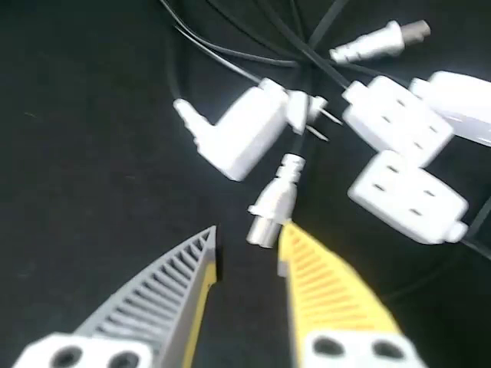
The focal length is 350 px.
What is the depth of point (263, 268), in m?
0.197
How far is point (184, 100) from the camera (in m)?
0.228
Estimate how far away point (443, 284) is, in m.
0.183
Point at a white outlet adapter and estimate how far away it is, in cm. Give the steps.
Position in the image: (406, 197)
Opposite edges: (395, 229), (430, 176)
Size in the image = √((430 − 395)² + (229 − 176)²) = 64 px
Physical size ≈ 3.2 cm
Depth = focal length × physical size / size in the image = 350 × 3.2 / 64 = 17.5 cm
